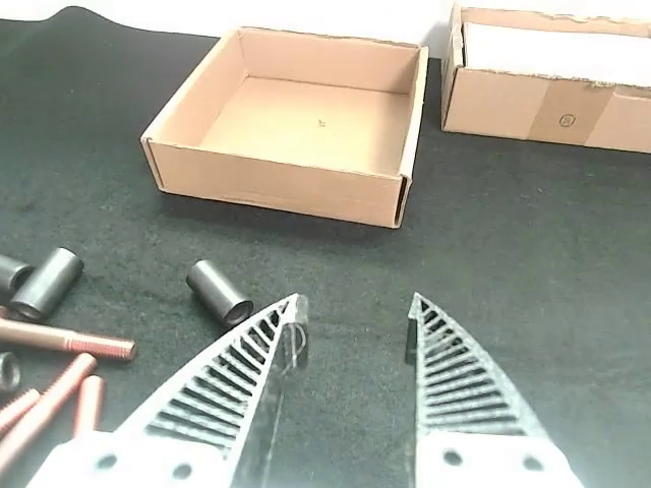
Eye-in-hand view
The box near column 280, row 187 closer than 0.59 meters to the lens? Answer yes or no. Yes
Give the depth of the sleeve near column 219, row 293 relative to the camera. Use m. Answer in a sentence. Along the camera's viewing axis, the sleeve near column 219, row 293 is 0.23 meters out.
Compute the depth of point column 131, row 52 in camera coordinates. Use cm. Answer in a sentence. The z-distance from the camera to point column 131, row 52 is 41 centimeters.
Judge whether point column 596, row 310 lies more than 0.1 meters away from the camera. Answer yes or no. Yes
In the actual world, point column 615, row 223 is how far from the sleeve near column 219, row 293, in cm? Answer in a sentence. Measured point to point, point column 615, row 223 and the sleeve near column 219, row 293 are 25 centimeters apart.
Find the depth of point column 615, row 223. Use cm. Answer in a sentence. The camera is separated from point column 615, row 223 by 29 centimeters.
